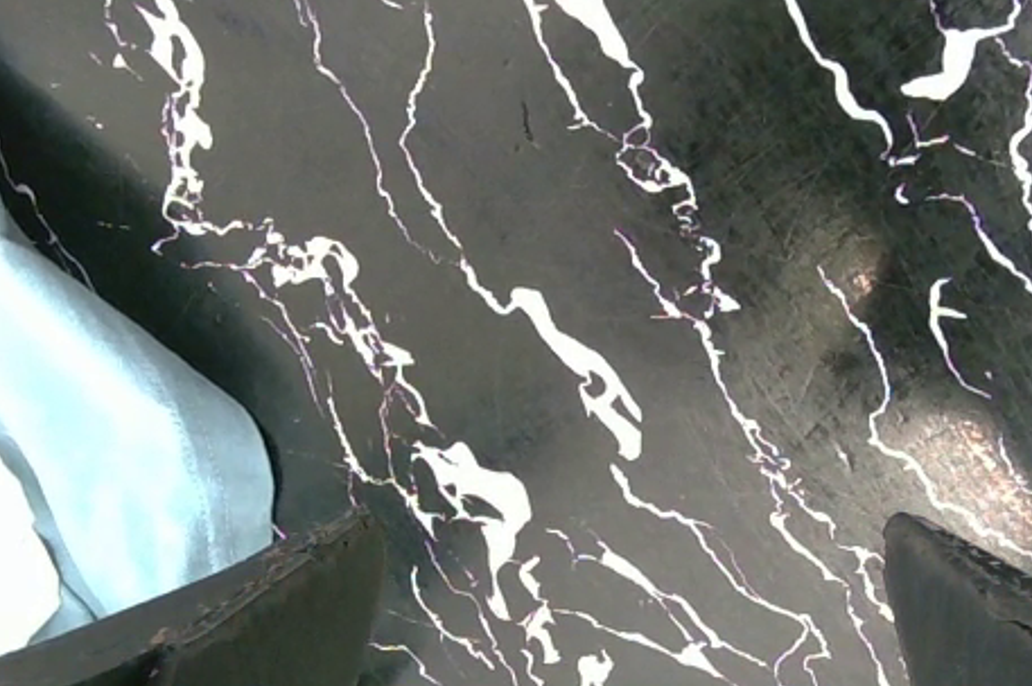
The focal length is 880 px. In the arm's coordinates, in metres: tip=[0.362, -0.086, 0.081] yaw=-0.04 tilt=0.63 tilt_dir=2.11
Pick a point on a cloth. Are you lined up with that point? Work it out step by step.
Cloth: pixel (141, 468)
Where the gripper would land if lowered vertically: (747, 407)
Offset right in the image ≈ -0.187 m
Offset up in the image ≈ -0.039 m
Image right, in the arm's axes = (cos(yaw), sin(yaw)) = (cos(-0.04), sin(-0.04)) = (0.999, -0.040)
Image up, in the arm's axes = (-sin(yaw), cos(yaw)) = (0.040, 0.999)
Move = offset right · image right + offset up · image up = -0.187 · (0.999, -0.040) + (-0.039) · (0.040, 0.999) = (-0.188, -0.031) m
Goal = tip + move = (0.362, -0.086) + (-0.188, -0.031) = (0.174, -0.117) m
Length of the move = √((-0.188)² + (-0.031)²) = 0.191 m
Lined up (within 0.02 m)? 0.191 ≥ 0.02, so no
